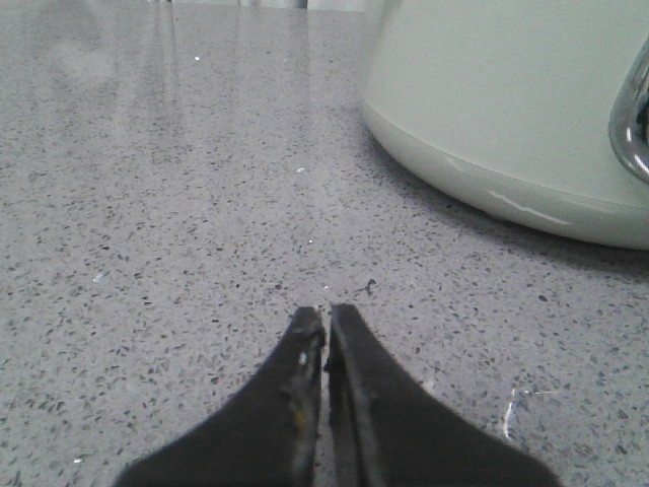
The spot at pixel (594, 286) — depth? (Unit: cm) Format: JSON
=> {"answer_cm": 21.1}
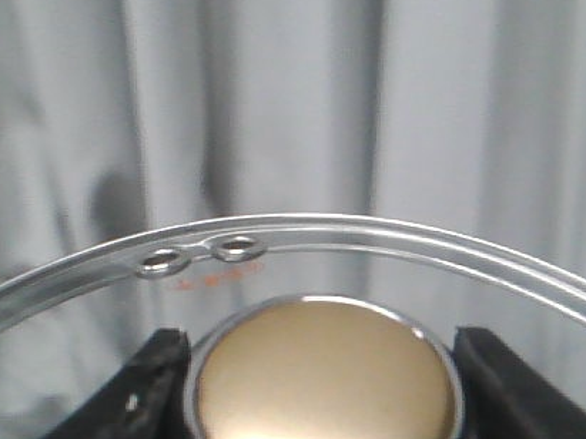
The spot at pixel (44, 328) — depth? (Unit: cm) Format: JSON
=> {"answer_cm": 21.1}
